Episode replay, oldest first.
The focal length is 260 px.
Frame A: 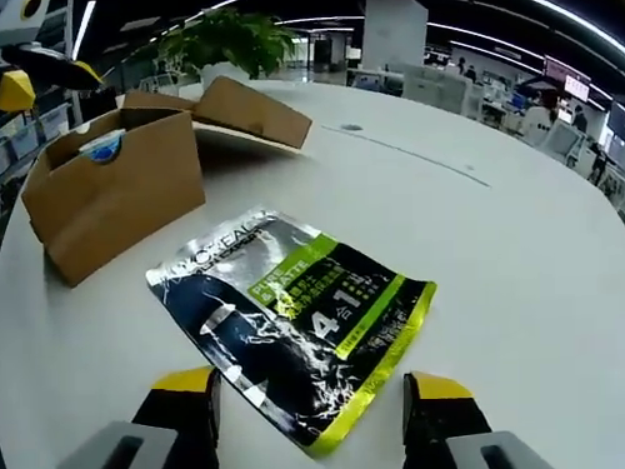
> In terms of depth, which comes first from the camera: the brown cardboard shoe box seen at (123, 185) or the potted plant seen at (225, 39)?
The brown cardboard shoe box
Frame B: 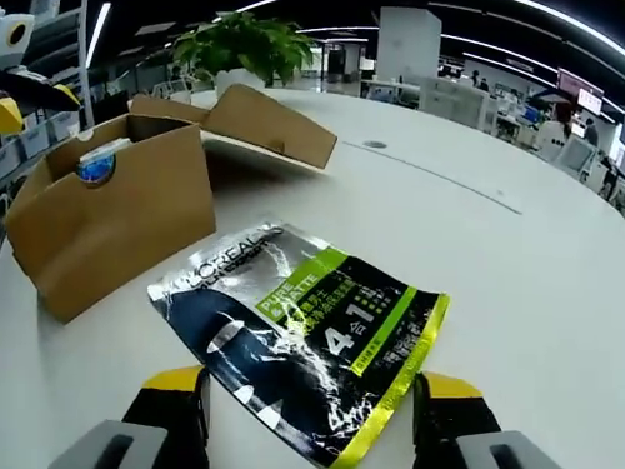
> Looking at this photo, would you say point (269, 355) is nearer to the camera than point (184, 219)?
Yes
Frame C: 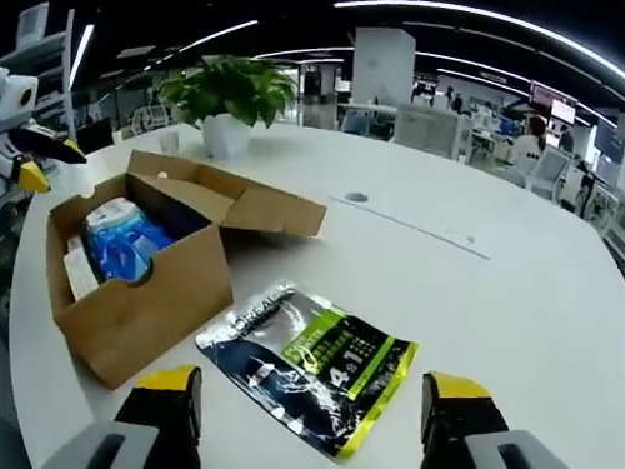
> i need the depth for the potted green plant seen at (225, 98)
58.8 centimetres
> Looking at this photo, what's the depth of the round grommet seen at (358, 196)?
48.0 centimetres
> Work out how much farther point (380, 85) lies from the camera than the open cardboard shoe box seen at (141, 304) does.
449.8 centimetres
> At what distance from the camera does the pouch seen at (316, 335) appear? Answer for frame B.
13.1 centimetres
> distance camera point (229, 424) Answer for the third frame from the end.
9.3 centimetres
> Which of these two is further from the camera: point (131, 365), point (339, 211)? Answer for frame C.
Point (339, 211)
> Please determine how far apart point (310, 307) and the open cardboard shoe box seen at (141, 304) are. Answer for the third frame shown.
15.3 centimetres
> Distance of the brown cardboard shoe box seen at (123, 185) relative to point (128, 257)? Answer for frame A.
5.8 centimetres
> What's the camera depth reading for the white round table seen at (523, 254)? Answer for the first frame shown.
19.2 centimetres
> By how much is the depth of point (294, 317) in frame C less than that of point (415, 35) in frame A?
362.6 centimetres
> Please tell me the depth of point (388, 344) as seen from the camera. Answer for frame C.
20.9 centimetres
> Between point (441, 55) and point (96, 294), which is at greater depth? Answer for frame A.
Point (441, 55)
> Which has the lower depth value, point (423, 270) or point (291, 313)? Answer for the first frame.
Point (291, 313)
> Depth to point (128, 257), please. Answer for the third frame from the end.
17.7 centimetres
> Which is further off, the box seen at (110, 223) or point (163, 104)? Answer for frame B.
Point (163, 104)
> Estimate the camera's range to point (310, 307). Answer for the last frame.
24.8 centimetres
